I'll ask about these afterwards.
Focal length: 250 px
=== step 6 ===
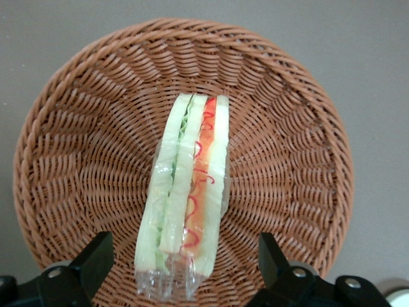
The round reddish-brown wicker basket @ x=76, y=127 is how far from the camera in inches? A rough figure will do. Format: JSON {"result_in": 9}
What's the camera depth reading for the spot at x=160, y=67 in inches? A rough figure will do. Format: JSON {"result_in": 9}
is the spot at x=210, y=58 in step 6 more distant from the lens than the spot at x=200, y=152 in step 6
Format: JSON {"result": true}
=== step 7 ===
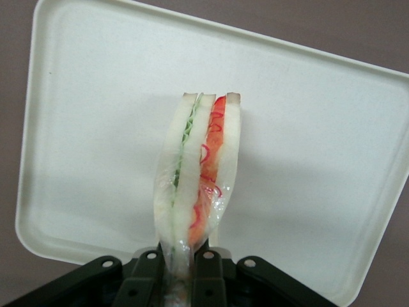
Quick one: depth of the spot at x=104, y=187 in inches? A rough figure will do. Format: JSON {"result_in": 10}
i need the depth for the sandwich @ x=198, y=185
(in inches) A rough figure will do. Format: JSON {"result_in": 6}
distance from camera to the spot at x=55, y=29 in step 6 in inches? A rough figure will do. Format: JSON {"result_in": 10}
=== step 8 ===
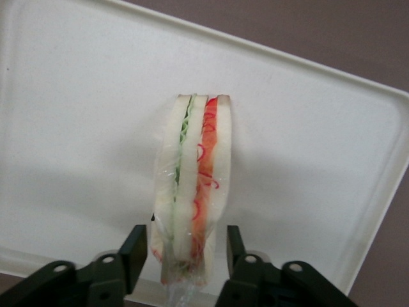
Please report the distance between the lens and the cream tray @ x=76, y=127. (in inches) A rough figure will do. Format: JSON {"result_in": 9}
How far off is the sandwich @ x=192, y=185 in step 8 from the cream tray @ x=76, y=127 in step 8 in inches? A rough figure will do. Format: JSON {"result_in": 5}
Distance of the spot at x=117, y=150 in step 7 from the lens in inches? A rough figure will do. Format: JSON {"result_in": 10}
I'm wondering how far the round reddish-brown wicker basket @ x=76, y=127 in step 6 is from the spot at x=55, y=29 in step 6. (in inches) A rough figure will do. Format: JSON {"result_in": 4}
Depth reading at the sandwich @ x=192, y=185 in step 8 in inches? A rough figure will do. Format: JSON {"result_in": 6}
